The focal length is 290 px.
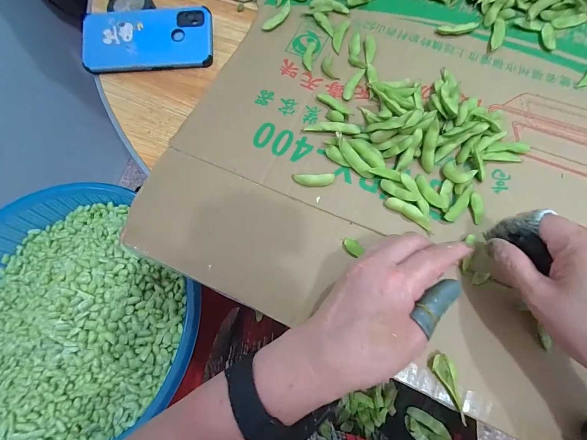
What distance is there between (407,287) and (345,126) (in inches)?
7.86

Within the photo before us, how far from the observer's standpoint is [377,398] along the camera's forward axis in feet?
1.406

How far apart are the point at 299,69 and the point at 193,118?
0.465 feet

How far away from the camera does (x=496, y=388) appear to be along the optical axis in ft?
0.784

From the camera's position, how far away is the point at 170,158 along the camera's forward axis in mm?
322

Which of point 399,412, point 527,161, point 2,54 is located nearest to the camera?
point 527,161

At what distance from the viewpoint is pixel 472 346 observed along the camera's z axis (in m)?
0.251

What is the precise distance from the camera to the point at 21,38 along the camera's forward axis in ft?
2.614

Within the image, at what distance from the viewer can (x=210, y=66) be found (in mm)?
382

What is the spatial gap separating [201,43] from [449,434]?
600 millimetres

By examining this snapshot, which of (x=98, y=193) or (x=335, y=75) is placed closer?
(x=335, y=75)

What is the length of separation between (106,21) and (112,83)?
0.254 ft

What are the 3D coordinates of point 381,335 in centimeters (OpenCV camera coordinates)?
(5.7, 7.5, 18.9)

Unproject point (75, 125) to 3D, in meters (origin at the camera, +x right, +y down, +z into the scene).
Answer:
(-0.773, -0.339, 1.062)

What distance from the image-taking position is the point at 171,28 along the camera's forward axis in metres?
0.376

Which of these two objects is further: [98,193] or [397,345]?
[98,193]

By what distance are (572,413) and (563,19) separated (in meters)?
0.429

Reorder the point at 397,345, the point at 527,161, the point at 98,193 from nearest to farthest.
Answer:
the point at 397,345, the point at 527,161, the point at 98,193

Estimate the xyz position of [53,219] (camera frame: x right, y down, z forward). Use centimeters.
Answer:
(-42.5, -0.2, 53.0)

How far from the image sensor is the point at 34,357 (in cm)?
41.3

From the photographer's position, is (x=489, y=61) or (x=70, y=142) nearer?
(x=489, y=61)

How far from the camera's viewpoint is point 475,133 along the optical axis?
298 millimetres

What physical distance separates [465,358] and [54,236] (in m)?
0.616
